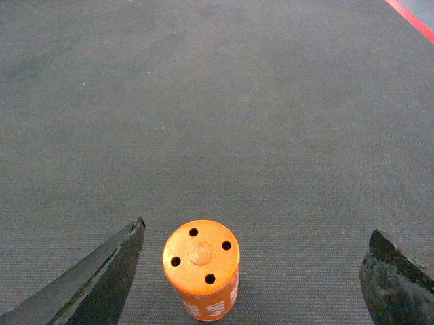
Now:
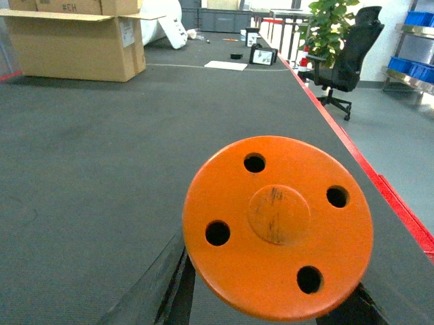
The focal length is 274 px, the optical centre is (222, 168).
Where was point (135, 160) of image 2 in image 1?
[127, 113]
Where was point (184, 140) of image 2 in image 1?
[200, 71]
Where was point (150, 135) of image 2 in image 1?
[145, 65]
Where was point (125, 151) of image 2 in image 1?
[109, 96]
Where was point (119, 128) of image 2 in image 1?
[98, 56]
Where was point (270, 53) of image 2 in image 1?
out of view
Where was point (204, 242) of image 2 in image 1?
moved
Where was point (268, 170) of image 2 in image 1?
moved
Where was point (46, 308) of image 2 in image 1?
out of view
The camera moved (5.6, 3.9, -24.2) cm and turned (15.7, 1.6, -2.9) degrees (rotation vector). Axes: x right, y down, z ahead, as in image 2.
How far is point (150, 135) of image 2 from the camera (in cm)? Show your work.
Same point in image 1: (145, 65)
Lens distortion: small
Corrected for the turn = (145, 65) rotated by (-15.7, -1.6, 2.9) degrees = (145, 140)
Disparity in x = 145 − 150 = -5 px, too small to triangulate
Depth ≈ 74.8 cm
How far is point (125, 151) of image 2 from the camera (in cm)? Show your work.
Same point in image 1: (109, 96)
Lens distortion: small
Corrected for the turn = (109, 96) rotated by (-15.7, -1.6, 2.9) degrees = (106, 167)
Disparity in x = 106 − 125 = -19 px
Pixels from centre = 106 − 222 = -116 px
Depth = (focal length × move right − pixels from centre × move ahead) / disparity = (274 × 5.6 − (-116) × (-24.2)) / (-19) = (1534.4 − 2807.2) / (-19) = -1272.8 / (-19) = 67.0 cm
